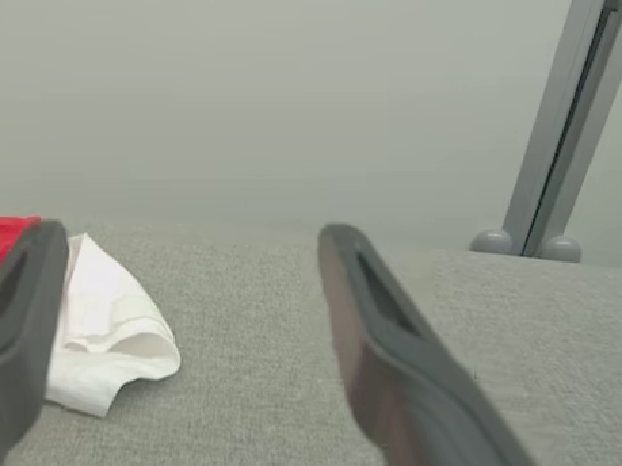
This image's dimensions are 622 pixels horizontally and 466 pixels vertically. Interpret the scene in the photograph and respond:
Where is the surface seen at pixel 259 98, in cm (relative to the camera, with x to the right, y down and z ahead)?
(-5.1, -13.2, 65.6)

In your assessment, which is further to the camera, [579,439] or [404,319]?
[579,439]

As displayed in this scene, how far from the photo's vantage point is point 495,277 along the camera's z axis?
1.323 ft

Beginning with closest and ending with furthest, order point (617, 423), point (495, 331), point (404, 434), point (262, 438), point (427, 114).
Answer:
point (404, 434)
point (262, 438)
point (617, 423)
point (495, 331)
point (427, 114)

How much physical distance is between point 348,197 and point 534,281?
32.2 centimetres

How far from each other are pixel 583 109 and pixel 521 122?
6.1cm

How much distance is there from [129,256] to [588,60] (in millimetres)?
508

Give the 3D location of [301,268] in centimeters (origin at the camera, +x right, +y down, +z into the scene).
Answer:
(-0.6, 2.1, 37.3)

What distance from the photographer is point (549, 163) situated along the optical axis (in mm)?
708

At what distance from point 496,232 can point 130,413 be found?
0.56 m

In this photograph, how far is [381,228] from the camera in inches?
28.59

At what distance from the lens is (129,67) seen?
0.64m

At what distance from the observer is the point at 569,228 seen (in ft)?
2.42

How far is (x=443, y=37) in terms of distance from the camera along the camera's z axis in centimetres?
63.6

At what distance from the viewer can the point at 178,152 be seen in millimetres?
681

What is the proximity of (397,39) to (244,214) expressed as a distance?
23.8 cm

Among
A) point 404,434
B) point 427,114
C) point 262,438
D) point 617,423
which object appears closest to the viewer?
point 404,434

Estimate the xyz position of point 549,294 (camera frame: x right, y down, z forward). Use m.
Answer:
(0.131, 0.035, 0.393)

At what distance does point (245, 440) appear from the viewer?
25.2 centimetres

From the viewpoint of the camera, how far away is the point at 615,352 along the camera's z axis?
1.122 feet

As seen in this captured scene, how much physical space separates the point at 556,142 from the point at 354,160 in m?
0.20

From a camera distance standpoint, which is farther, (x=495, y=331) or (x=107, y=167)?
(x=107, y=167)
